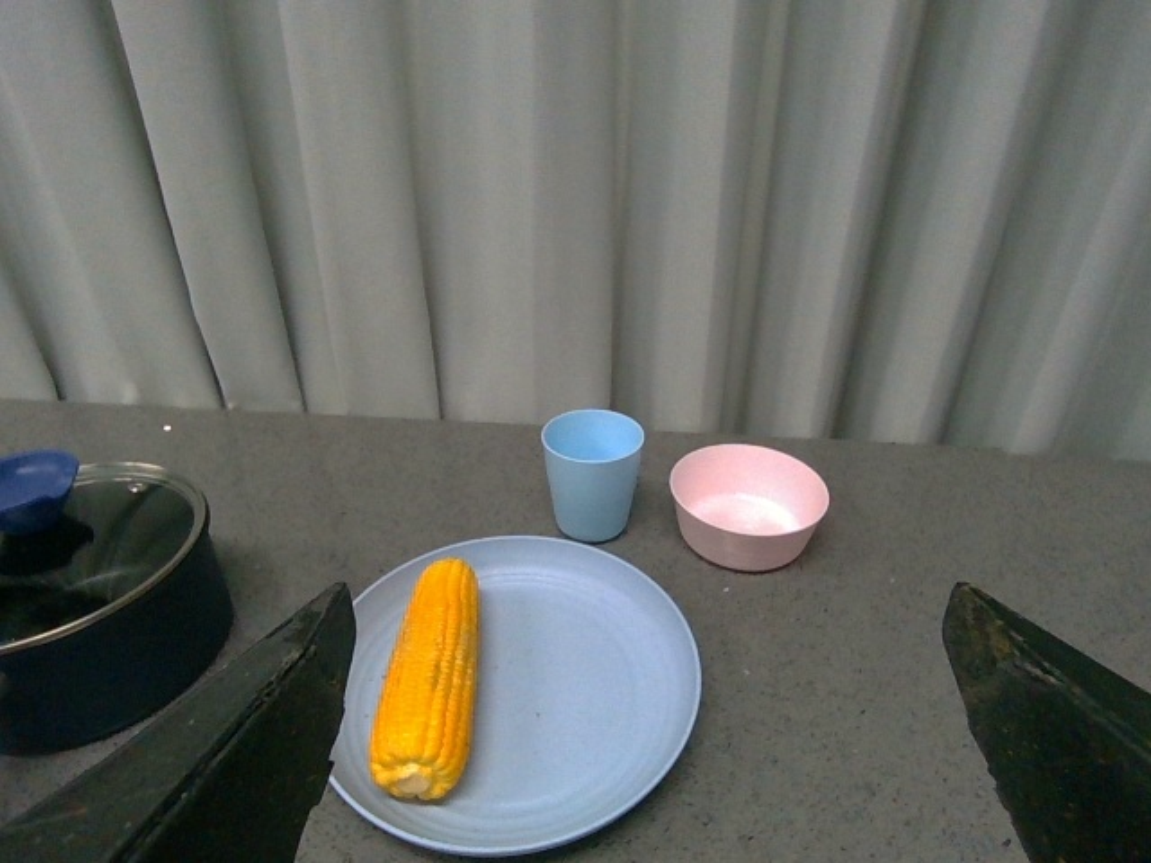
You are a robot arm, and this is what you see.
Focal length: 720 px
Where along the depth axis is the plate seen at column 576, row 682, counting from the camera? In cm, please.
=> 43.9 cm
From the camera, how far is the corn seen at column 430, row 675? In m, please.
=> 0.383 m
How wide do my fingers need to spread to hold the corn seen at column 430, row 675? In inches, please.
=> 1.9 in
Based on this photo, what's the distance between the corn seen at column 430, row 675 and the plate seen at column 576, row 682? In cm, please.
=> 9.8 cm
